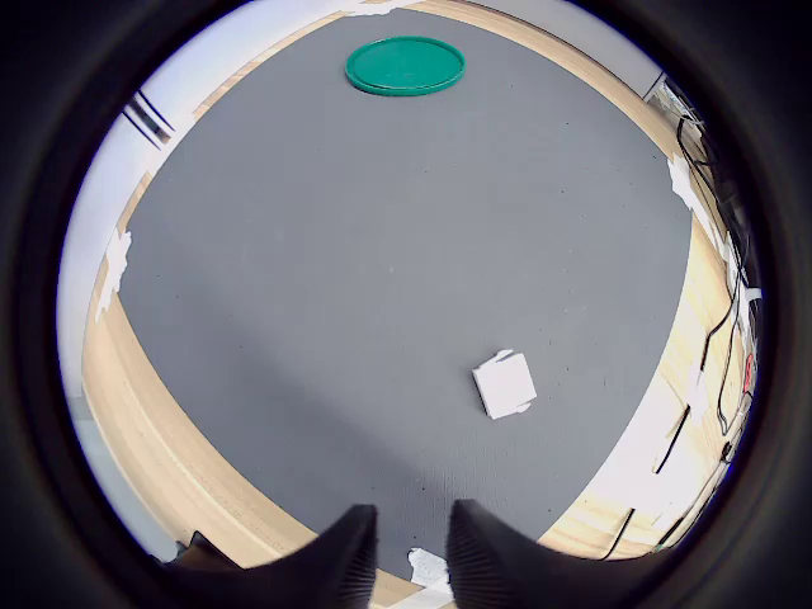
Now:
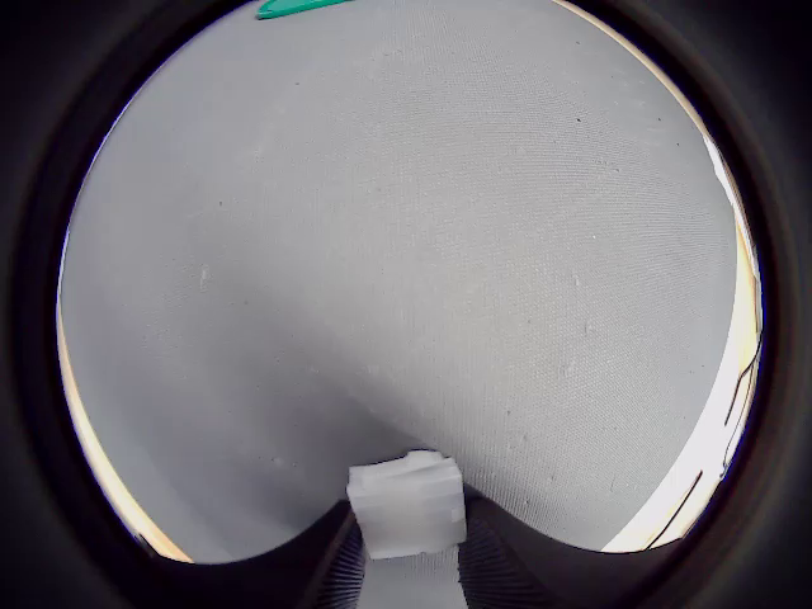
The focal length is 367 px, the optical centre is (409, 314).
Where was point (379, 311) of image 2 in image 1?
[485, 286]
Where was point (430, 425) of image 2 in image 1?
[509, 336]
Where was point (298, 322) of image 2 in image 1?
[449, 292]
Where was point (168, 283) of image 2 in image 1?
[360, 275]
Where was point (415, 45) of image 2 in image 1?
[481, 151]
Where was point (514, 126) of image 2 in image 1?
[532, 202]
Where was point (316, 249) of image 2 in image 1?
[455, 260]
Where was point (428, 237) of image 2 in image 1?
[501, 256]
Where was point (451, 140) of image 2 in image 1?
[505, 212]
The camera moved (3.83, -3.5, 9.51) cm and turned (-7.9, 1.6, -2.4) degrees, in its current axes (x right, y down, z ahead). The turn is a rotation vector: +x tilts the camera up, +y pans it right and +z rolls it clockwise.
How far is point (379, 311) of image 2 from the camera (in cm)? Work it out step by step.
Same point in image 1: (485, 286)
Lens distortion: small
Corrected for the turn = (485, 286) rotated by (7.9, -1.6, 2.4) degrees = (478, 238)
Shift in x = 478 − 379 = 99 px
Pixels from centre = 478 − 409 = 69 px
Depth = (focal length × move right − pixels from centre × move ahead) / shift = (367 × 3.83 − 69 × 9.51) / 99 = (1405.61 − 656.19) / 99 = 749.42 / 99 = 7.6 cm
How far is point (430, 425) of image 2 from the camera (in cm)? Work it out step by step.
Same point in image 1: (509, 336)
Lens distortion: small
Corrected for the turn = (509, 336) rotated by (7.9, -1.6, 2.4) degrees = (498, 289)
Shift in y = 289 − 425 = -136 px
Pixels from centre = 289 − 314 = -25 px
Depth = (focal length × move down − pixels from centre × move ahead) / shift = (367 × (-3.5) − (-25) × 9.51) / (-136) = (-1284.5 − (-237.75)) / (-136) = -1046.75 / (-136) = 7.7 cm
